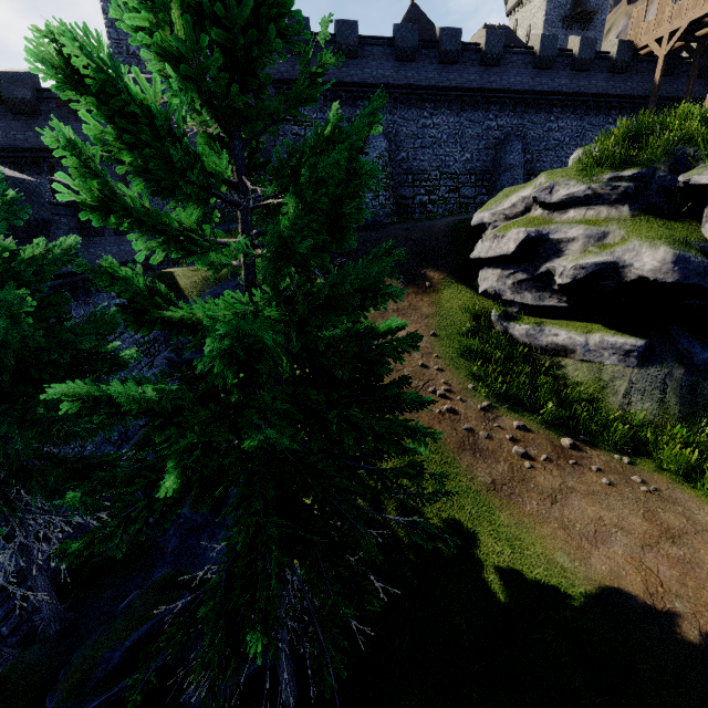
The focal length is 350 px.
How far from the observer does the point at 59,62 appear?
114 inches

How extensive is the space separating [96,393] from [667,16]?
121 feet

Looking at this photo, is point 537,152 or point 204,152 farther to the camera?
point 537,152

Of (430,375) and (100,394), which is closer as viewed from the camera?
(100,394)

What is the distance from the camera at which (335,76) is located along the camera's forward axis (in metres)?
23.2

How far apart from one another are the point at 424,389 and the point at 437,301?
21.0 ft

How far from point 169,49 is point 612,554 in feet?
33.3

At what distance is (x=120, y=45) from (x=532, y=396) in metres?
31.5

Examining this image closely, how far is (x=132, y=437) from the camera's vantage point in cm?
1816

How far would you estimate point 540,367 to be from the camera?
12.2 m

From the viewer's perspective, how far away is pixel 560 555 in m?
6.82

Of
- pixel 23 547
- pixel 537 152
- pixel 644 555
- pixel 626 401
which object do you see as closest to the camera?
pixel 644 555

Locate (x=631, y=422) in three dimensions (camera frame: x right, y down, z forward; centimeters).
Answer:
(804, 197, 1027)

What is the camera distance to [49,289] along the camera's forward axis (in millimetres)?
12867

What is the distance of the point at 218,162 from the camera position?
4023 millimetres

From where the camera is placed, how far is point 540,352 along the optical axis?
12.7m

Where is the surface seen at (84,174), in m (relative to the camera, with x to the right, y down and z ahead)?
(-2.47, -1.65, 3.24)

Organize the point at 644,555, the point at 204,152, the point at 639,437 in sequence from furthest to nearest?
the point at 639,437, the point at 644,555, the point at 204,152

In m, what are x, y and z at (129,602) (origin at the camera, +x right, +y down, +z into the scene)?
(-5.24, 5.80, 8.27)

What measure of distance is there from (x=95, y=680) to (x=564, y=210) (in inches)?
664

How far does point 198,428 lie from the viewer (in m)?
3.32

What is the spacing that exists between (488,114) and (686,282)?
896 inches

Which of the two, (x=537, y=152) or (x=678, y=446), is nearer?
(x=678, y=446)
